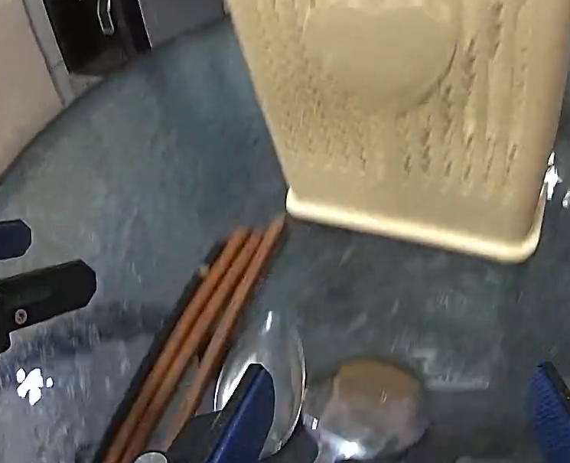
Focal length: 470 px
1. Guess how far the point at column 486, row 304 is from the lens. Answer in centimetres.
18.8 centimeters.
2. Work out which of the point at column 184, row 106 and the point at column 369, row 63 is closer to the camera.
The point at column 369, row 63.
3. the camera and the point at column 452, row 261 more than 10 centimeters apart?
Yes.
